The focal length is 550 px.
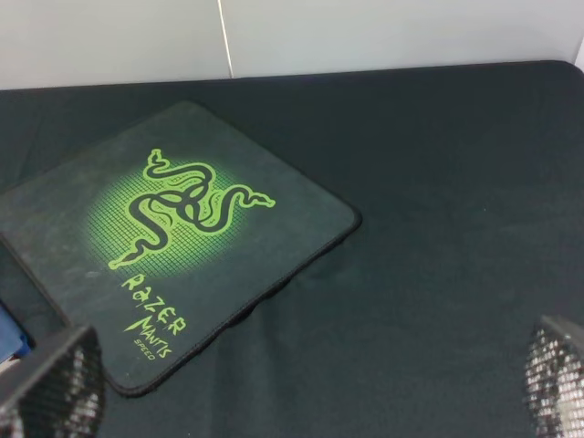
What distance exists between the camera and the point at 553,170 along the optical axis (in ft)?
1.706

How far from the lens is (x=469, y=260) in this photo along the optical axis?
0.454 meters

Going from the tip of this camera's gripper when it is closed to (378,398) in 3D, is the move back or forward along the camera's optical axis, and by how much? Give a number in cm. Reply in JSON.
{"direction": "forward", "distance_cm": 26.1}

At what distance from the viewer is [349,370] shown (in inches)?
15.58

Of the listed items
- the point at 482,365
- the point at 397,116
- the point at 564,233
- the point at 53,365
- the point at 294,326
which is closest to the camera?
the point at 53,365

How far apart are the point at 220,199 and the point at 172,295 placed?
4.35 inches

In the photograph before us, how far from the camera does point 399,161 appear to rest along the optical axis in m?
0.542

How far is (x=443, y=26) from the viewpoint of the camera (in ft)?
2.029

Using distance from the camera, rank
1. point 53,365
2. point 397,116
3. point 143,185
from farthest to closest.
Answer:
point 397,116
point 143,185
point 53,365

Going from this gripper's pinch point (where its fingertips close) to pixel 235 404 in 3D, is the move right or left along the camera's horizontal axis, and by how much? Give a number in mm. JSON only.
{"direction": "left", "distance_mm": 42}

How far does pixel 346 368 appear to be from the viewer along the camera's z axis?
15.62 inches

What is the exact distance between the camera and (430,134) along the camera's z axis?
0.567 m

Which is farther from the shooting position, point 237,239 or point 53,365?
point 237,239

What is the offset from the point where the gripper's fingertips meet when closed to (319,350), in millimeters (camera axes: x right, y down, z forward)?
(17, 66, 287)

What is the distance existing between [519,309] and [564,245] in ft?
0.262

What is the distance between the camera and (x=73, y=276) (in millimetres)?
467

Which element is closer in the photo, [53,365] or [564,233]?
[53,365]

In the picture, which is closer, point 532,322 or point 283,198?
point 532,322

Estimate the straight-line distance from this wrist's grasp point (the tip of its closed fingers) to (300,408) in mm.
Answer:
277

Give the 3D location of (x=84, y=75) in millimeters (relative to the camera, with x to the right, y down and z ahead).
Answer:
(-246, -171, 660)

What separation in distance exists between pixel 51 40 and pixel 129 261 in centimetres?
31.0

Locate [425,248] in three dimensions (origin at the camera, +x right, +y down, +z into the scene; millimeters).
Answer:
(111, 23, 465)

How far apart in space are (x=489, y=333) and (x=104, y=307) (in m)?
0.296

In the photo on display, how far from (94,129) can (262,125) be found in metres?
0.183

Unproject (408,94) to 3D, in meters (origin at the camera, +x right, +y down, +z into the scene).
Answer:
(0.127, -0.140, 0.617)

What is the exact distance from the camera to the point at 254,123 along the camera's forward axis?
599 millimetres

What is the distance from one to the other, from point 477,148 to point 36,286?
42.2 centimetres
